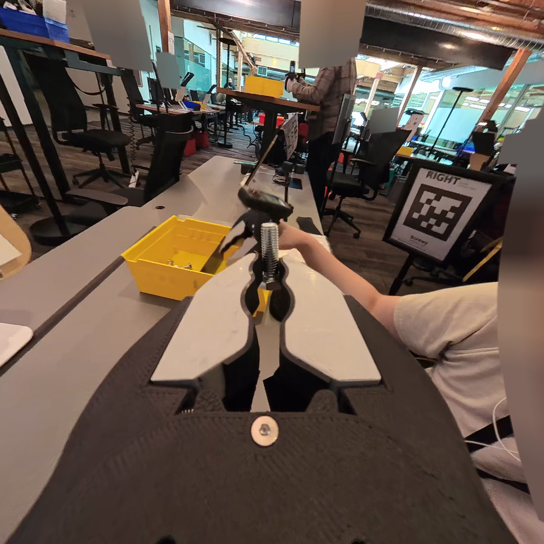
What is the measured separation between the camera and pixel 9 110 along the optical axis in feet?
4.302

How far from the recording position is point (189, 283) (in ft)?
1.508

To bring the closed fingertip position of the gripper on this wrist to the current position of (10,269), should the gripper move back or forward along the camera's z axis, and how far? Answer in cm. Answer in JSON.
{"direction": "forward", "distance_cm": 18.6}

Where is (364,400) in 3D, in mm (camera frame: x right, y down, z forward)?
(24, 33, 59)

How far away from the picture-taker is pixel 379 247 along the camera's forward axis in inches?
98.08

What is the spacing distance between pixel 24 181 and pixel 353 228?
3.670 metres

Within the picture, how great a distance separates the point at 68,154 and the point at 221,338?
4.750 meters

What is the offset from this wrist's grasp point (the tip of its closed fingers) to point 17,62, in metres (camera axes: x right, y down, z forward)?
(-1.787, -1.465, 1.462)

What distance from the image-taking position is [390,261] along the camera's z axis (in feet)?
7.511

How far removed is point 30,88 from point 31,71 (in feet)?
1.264

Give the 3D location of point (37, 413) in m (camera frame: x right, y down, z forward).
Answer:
(-0.313, 0.189, 0.305)

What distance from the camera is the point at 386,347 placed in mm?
73

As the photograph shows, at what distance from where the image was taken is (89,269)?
21.25 inches

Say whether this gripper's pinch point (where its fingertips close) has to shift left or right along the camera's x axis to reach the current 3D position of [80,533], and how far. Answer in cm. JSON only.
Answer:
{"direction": "left", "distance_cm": 3.1}

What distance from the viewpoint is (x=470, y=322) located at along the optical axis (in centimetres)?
30.5

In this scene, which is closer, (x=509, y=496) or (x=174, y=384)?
(x=174, y=384)

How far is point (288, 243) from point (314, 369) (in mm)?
421

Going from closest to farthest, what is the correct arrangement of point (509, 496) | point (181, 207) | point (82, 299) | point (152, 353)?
point (152, 353), point (509, 496), point (82, 299), point (181, 207)

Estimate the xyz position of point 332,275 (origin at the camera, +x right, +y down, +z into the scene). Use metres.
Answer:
(0.123, 0.007, 0.464)

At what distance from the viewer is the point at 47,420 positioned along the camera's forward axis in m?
0.301

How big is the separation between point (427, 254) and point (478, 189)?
9.66 inches

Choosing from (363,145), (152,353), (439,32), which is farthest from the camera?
(439,32)

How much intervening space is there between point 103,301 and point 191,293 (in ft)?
0.594

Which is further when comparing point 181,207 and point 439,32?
point 439,32

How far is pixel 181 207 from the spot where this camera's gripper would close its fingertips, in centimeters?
95.3

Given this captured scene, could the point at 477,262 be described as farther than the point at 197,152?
No

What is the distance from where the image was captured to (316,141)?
2059 millimetres
